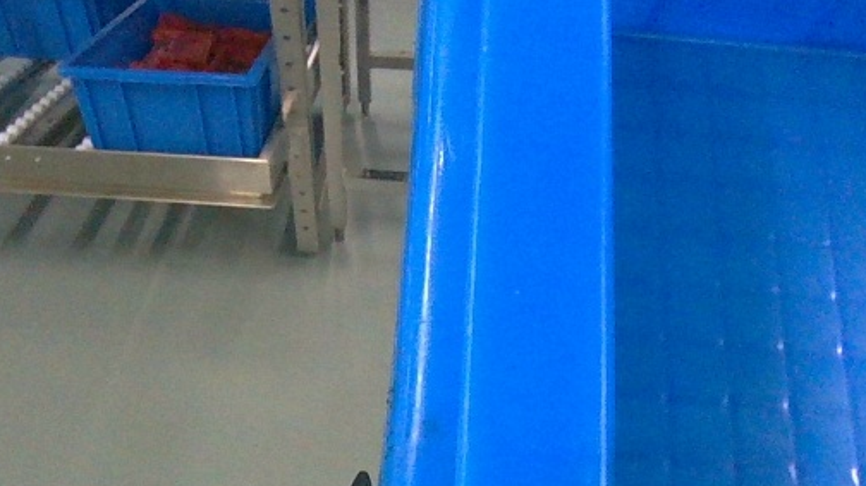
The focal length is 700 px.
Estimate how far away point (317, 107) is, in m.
1.51
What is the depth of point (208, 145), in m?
1.31
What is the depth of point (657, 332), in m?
0.25
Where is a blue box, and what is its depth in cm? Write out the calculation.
Position in the image: (176, 112)
Edge pixels: (66, 75), (277, 75)
Size in the image = 277 - 66 = 211 px
Actual size ≈ 37.3 cm
Depth = focal length * actual size / size in the image = 700 * 37.3 / 211 = 123.7 cm
